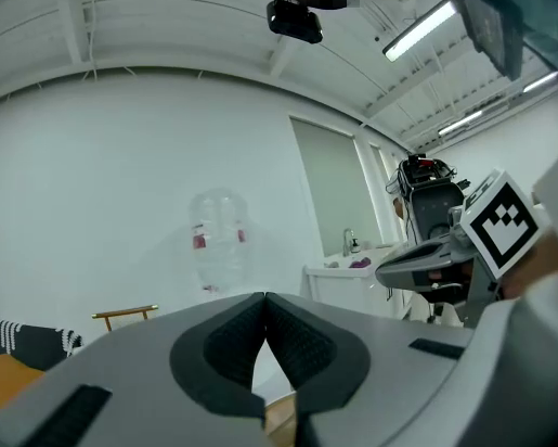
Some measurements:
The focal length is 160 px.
Operator: What's the as-the-crow-flies distance from the surface at (140, 97) to the surface at (313, 224)?
Robot: ~75.5 inches
Operator: distance from camera to the surface at (167, 289)?
Robot: ~32.5 inches
Operator: What's the distance from my viewpoint to the surface at (147, 221)?
Robot: ~32.6 inches
Operator: So how far away from us is the surface at (236, 215) in this picture?
Robot: ~30.2 inches
Operator: Camera-to-surface at (313, 224) range?
Robot: ~57.5 inches
Operator: Work out how far the surface at (147, 221) is from the surface at (314, 196).
Robot: ~56.1 inches
